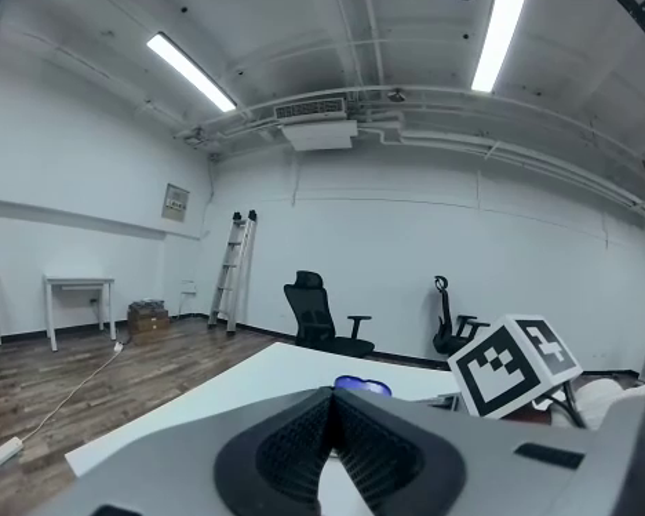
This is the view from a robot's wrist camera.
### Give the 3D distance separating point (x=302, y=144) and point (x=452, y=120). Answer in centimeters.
Around 200.0 centimeters, point to point.

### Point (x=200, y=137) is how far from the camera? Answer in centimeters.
Depth: 285.4 centimeters.

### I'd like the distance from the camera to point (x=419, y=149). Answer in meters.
Roughly 2.642 meters from the viewpoint.

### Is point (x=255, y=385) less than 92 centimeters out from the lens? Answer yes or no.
Yes.

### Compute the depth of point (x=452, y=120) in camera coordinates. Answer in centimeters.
222.8 centimeters, roughly.

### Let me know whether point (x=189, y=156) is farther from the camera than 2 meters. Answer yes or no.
Yes.

